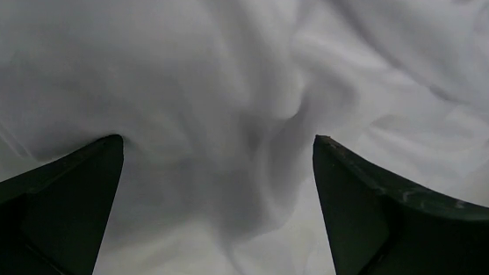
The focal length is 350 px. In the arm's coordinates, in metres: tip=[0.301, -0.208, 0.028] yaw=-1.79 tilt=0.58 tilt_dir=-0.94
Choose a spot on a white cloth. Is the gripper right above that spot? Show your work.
White cloth: at (215, 27)
Going straight down, the gripper lands at: (204, 127)
Gap right in the picture ≈ 0.006 m
Gap up in the picture ≈ 0.046 m
Picture right, in the arm's axes = (cos(yaw), sin(yaw)) = (cos(-1.79), sin(-1.79)) = (-0.217, -0.976)
Picture up, in the arm's axes = (-sin(yaw), cos(yaw)) = (0.976, -0.217)
Move = gap right × picture right + gap up × picture up = 0.006 × (-0.217, -0.976) + 0.046 × (0.976, -0.217) = (0.044, -0.016) m
New position = tip + move = (0.301, -0.208) + (0.044, -0.016) = (0.345, -0.224) m
Distance to move = √(0.044² + (-0.016)²) = 0.047 m
Lined up (within 0.02 m)? 0.047 ≥ 0.02, so no
